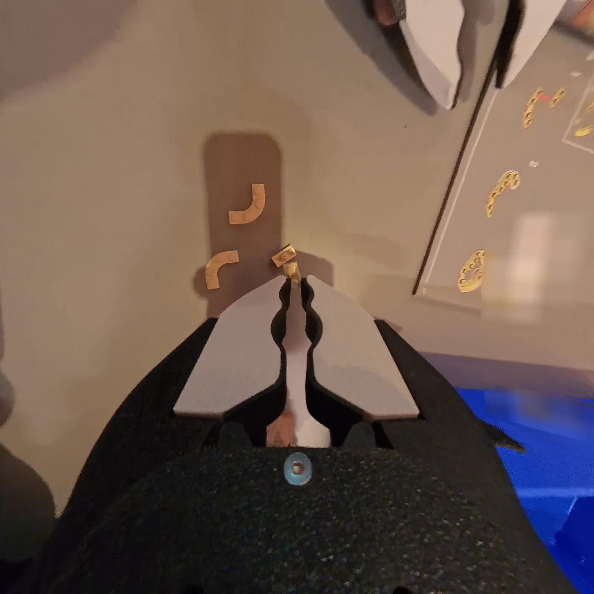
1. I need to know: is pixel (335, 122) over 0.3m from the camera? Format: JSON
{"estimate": false}
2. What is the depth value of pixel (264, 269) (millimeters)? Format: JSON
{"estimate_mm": 176}
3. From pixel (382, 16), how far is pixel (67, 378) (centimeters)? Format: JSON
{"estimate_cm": 29.7}
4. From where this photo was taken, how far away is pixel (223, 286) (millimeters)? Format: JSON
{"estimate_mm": 176}
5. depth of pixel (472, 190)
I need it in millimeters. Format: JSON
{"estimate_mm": 177}
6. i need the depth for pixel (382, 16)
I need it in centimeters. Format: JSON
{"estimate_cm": 13.2}
